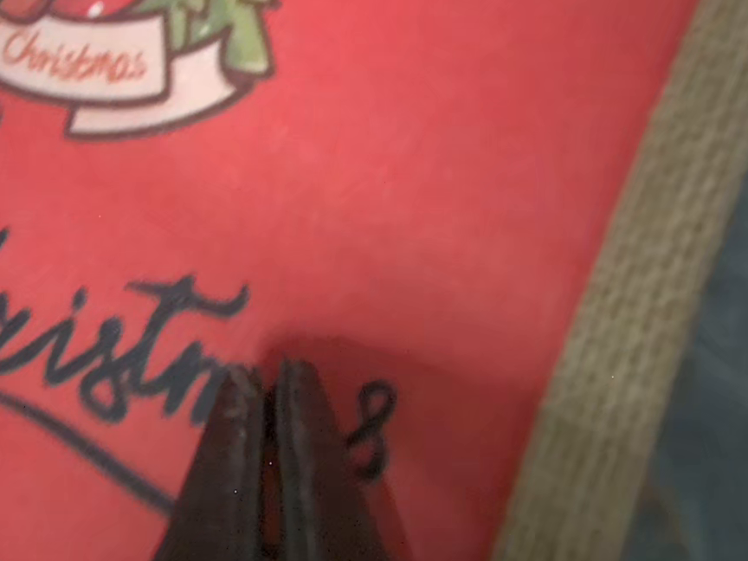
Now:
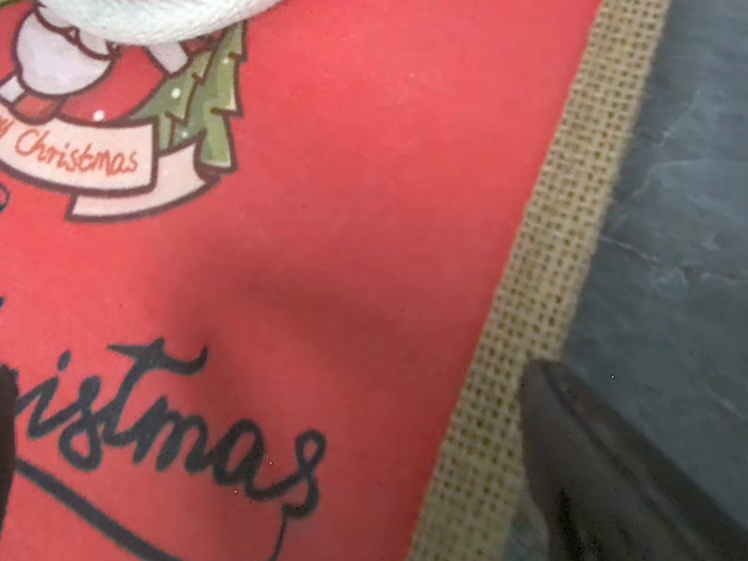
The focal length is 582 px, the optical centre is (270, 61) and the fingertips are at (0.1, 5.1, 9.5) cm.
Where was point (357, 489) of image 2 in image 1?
[436, 450]
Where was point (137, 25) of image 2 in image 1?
out of view
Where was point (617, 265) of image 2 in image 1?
out of view
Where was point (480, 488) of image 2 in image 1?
[594, 456]
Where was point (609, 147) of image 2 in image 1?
out of view
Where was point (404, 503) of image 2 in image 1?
[497, 469]
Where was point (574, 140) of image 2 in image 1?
[722, 26]
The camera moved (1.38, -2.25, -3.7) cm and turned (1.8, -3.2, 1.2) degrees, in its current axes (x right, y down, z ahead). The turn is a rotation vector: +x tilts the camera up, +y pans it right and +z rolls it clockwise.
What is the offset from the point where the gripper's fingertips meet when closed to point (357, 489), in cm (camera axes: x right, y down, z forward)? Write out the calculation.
Match in image 1: (436, 450)
Lens distortion: small
With the camera's turn undone = (436, 450) rotated by (-1.8, 3.2, -1.2) degrees = (485, 480)
Shift in x = 485 - 357 = 128 px
Pixels from centre = 485 - 270 = 215 px
Depth = (focal length * move right - pixels from centre * move ahead) / shift = (582 * 1.38 - 215 * (-3.7)) / 128 = (803.16 - (-795.5)) / 128 = 1598.66 / 128 = 12.5 cm
Right of the camera ~ 1.9 cm
Down from the camera ~ 8.6 cm
Offset = (right, down, depth) - fingertips = (1.9, 8.6, 12.5) - (0.1, 5.1, 9.5) = (1.8, 3.5, 3.0) cm
Between the fingers? no
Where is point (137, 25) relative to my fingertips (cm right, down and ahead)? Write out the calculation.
Match in image 1: out of view, so can't triangulate
Estimated depth ~ 15.7 cm
Right of the camera = (x - centre x) * depth / focal length = (137 - 270) * 15.7 / 582 = -3.6 cm
Down from the camera = (y - centre y) * depth / focal length = (25 - 61) * 15.7 / 582 = -1.0 cm
Offset = (right, down, depth) - fingertips = (-3.6, -1.0, 15.7) - (0.1, 5.1, 9.5) = (-3.7, -6.1, 6.2) cm
Between the fingers? no
